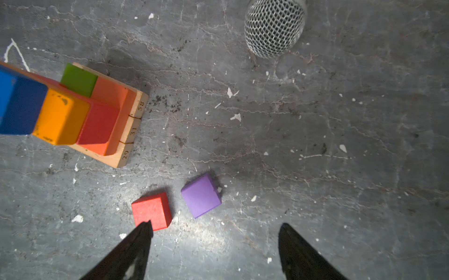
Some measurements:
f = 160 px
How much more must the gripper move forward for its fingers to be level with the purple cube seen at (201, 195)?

5.0 centimeters

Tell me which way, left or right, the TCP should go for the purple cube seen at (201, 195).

left

